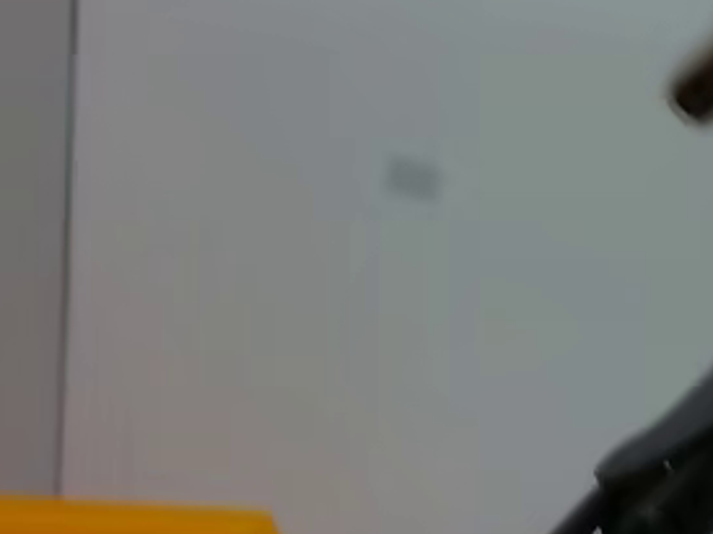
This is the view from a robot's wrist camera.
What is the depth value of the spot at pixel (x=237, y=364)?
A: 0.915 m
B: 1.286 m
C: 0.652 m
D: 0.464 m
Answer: A: 0.915 m
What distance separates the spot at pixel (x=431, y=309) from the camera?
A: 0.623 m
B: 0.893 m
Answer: B: 0.893 m
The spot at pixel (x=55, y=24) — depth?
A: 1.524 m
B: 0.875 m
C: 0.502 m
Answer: B: 0.875 m
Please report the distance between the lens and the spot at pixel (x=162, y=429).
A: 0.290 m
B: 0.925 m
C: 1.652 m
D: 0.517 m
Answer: B: 0.925 m
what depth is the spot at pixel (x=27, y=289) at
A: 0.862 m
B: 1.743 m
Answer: A: 0.862 m
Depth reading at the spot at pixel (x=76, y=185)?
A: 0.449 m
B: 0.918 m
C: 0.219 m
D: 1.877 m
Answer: B: 0.918 m
